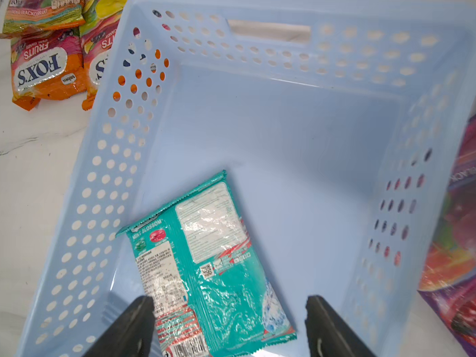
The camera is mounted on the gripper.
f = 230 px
[INFO] the purple bag near [474, 284] lateral offset (centimeters): 16.9 right
[INFO] TCP to the purple bag near [474, 284] along tool axis (centimeters): 4.9
